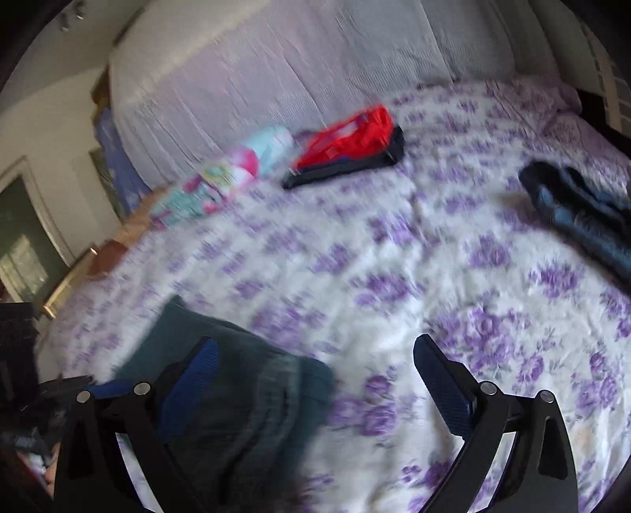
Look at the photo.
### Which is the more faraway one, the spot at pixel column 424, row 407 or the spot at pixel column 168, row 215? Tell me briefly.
My answer is the spot at pixel column 168, row 215.

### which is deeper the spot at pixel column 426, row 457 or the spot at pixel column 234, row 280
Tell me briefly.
I'd go with the spot at pixel column 234, row 280.

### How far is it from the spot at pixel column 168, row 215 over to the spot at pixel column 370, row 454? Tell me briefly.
That's roughly 801 millimeters.

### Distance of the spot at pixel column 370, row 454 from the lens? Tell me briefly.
Depth: 102 millimeters.

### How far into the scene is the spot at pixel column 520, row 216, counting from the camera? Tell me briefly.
I'd estimate 193 millimeters.

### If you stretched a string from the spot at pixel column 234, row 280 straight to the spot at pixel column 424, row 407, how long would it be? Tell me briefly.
Straight line: 257 millimeters.

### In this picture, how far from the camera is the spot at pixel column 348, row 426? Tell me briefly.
119 millimeters.

